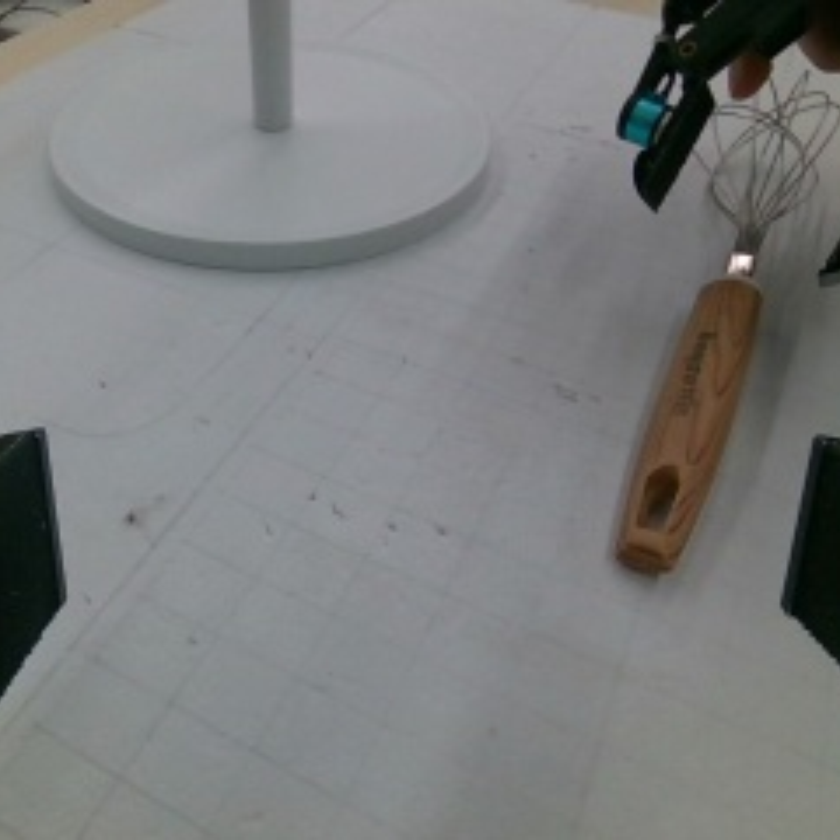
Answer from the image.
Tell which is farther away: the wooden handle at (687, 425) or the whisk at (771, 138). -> The whisk.
